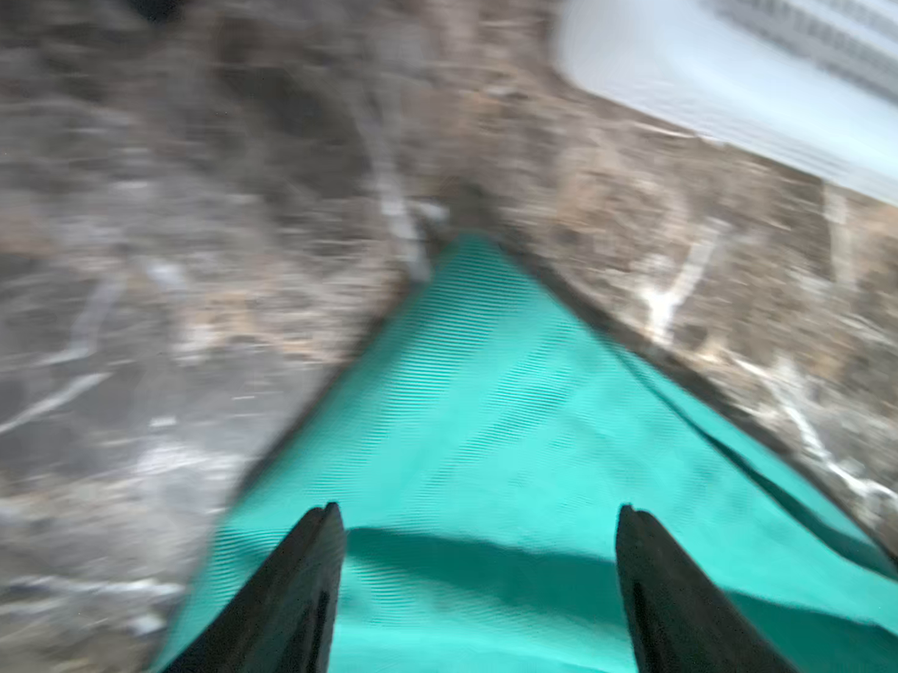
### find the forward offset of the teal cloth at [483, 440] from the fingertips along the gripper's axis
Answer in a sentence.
Along where the gripper points, the separation between its tips and the teal cloth at [483, 440] is 67 mm.

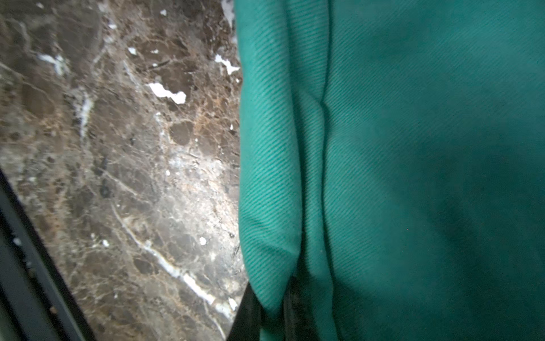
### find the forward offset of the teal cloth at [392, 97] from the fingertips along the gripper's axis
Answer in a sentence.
Along where the gripper points, the separation between its tips and the teal cloth at [392, 97] is 34 mm.

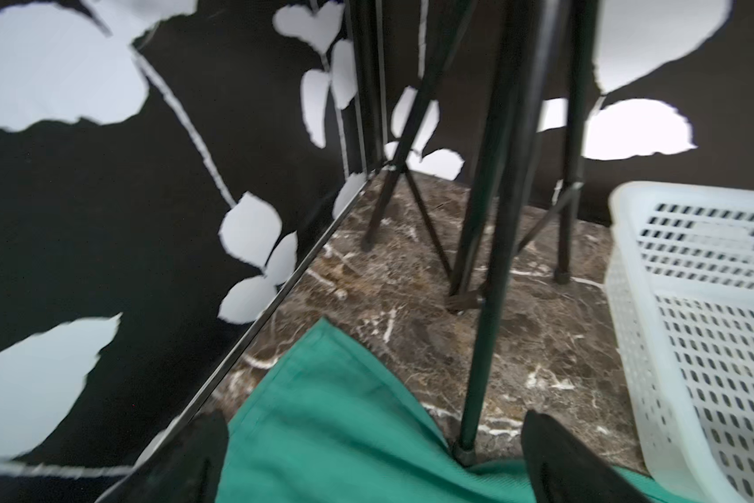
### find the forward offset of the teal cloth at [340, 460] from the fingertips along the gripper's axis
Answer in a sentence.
Along where the gripper points, the separation between its tips and the teal cloth at [340, 460] is 96 mm.

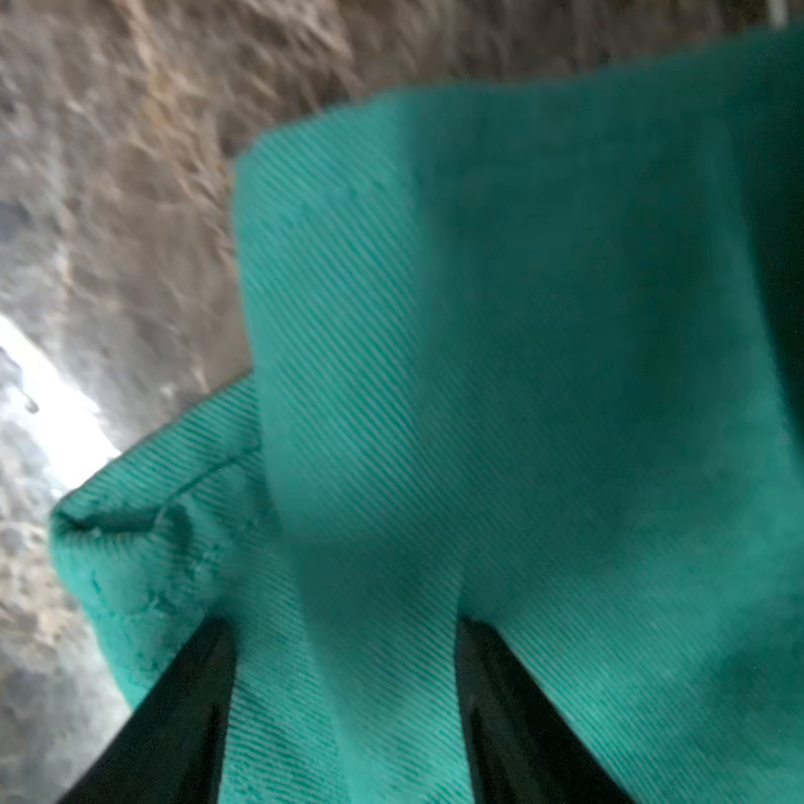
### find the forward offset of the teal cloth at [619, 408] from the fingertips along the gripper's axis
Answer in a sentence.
Along where the gripper points, the separation between its tips and the teal cloth at [619, 408] is 18 mm.

